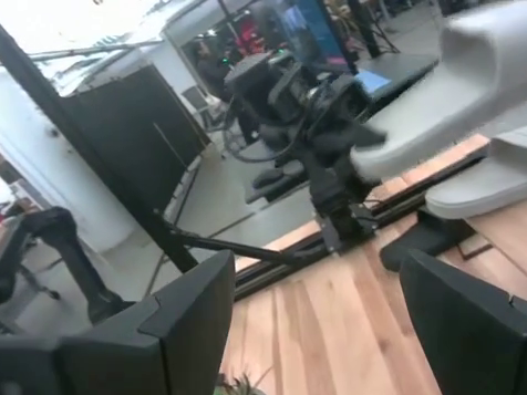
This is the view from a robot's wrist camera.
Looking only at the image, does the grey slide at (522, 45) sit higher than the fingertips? yes
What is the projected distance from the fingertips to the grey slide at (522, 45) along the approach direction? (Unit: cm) 21.5 centimetres
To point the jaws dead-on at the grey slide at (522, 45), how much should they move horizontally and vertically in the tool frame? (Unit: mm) 179 millimetres right; 72 millimetres up
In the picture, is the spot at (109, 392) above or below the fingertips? below
